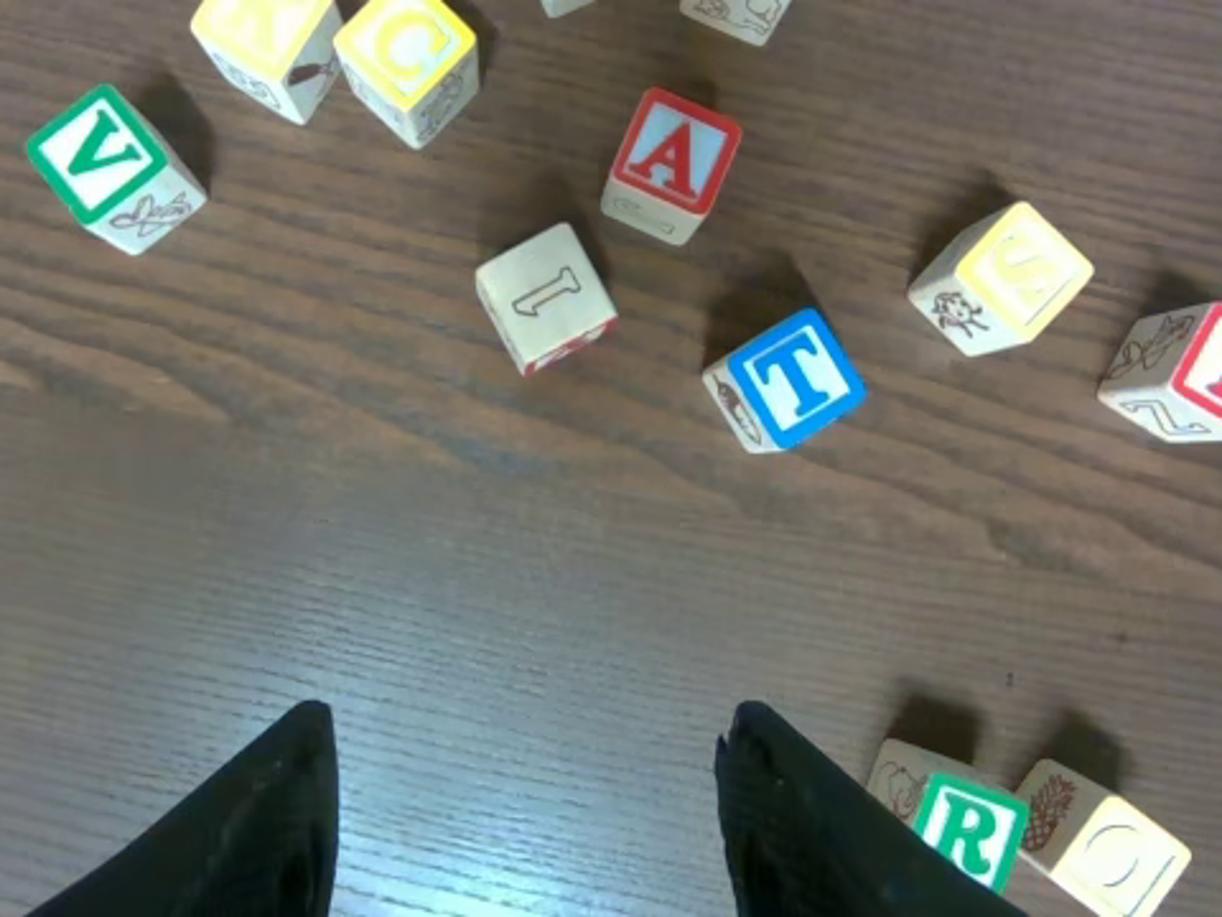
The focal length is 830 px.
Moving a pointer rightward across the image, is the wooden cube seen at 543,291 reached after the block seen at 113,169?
Yes
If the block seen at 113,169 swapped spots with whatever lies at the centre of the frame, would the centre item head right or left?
Left
